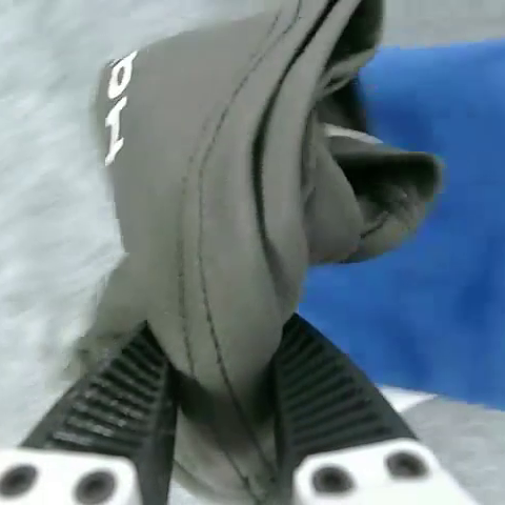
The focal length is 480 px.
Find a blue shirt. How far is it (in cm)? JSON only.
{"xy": [456, 241], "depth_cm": 26.3}
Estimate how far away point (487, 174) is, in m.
0.257
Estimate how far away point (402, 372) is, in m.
0.271
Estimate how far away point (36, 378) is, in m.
0.293
